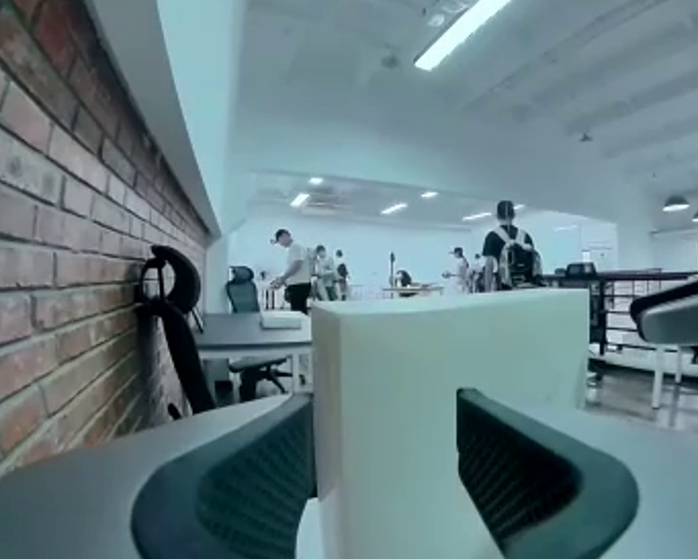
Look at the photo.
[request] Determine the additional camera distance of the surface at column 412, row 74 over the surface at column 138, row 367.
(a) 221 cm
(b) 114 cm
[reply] a
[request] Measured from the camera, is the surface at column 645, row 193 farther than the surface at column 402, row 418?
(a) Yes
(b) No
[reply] a
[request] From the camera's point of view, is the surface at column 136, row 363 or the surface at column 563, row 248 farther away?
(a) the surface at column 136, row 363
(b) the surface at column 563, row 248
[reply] b
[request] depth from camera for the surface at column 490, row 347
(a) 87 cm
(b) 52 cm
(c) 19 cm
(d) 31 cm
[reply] c
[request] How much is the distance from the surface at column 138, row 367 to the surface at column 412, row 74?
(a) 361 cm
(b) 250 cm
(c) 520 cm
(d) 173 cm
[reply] a
